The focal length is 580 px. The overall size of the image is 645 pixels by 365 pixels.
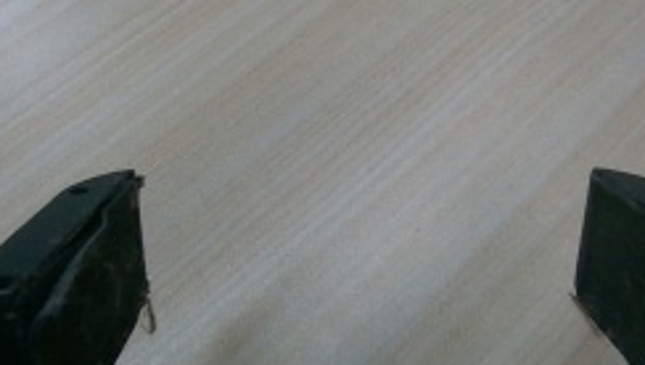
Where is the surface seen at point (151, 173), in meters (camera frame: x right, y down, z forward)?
(-0.045, -0.003, 0.149)

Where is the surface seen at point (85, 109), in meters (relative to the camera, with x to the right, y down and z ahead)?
(-0.067, -0.021, 0.160)

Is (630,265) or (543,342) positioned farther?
(543,342)

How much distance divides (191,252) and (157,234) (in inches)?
0.41

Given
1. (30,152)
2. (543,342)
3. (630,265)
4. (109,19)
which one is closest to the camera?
(630,265)

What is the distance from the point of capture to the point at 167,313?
132 mm

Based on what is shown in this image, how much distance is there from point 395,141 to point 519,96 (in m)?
0.04

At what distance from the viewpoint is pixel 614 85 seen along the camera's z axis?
0.15 meters

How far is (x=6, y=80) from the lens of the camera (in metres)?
0.17

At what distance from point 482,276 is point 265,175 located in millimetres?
58

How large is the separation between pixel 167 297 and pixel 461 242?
0.228ft

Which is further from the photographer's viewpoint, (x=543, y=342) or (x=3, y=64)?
(x=3, y=64)

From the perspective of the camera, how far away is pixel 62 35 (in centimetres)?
17.4

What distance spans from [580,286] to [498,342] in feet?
0.10

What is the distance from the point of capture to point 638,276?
0.08 metres

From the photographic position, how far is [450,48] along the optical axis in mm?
162

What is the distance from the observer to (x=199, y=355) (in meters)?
0.13

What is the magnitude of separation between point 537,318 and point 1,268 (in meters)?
0.11

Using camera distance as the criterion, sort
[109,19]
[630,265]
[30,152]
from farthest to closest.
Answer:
[109,19] > [30,152] > [630,265]

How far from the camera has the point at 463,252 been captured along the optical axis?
5.30 inches

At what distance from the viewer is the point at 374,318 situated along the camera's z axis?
12.9cm

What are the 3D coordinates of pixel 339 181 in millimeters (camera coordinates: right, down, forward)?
(4, 0, 145)

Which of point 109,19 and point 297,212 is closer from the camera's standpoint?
point 297,212
